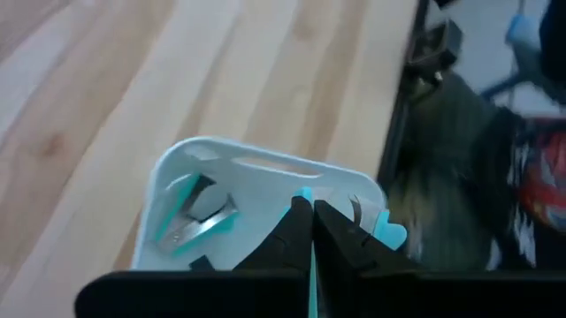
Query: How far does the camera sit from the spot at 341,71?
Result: approximately 11.0 in
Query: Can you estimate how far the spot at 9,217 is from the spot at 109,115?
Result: approximately 3.2 in
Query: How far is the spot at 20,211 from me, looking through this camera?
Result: approximately 6.6 in
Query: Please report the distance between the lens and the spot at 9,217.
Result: approximately 6.5 in
